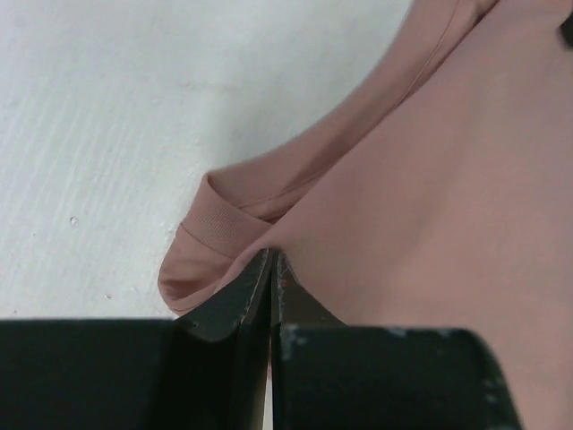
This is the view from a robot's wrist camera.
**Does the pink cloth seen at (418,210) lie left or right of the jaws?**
Easy: right.

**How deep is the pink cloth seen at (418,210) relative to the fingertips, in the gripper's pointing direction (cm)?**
Approximately 2.3 centimeters.

